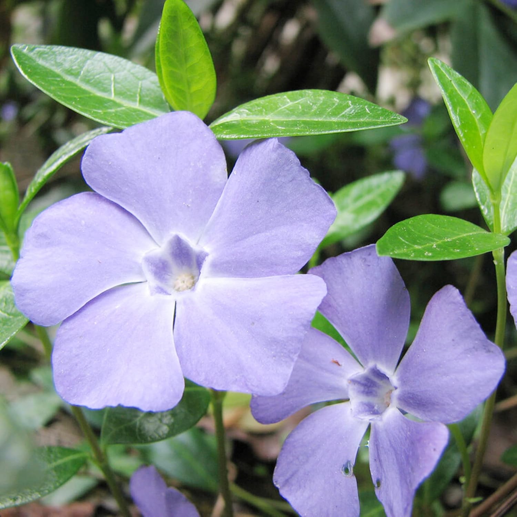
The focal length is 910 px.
> How long is the green leaf at [303, 116], as best you can tell? Roughly is fine.
2 cm.
> How far is it from the flower center at [173, 266] over to the green leaf at [303, 116]?
A: 1 cm
B: 2 cm
B
